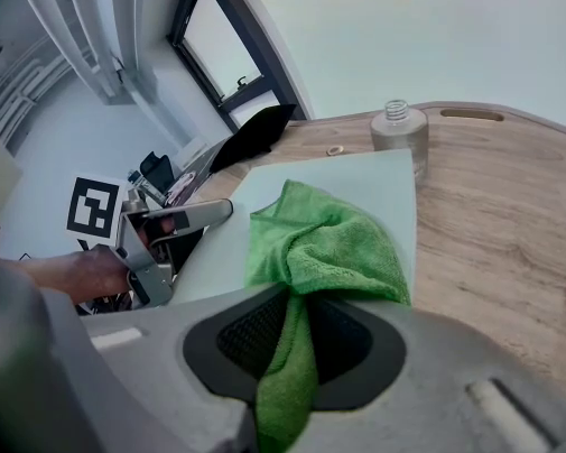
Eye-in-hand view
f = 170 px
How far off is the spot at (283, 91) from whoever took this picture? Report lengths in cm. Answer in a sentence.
The spot at (283, 91) lies at roughly 74.2 cm from the camera.
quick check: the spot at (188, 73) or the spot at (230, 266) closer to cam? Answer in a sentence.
Between the spot at (188, 73) and the spot at (230, 266), the one that comes first in depth is the spot at (230, 266).
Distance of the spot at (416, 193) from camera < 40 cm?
yep
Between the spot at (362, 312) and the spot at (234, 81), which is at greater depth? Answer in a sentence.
Of the spot at (362, 312) and the spot at (234, 81), the more distant from the viewpoint is the spot at (234, 81).
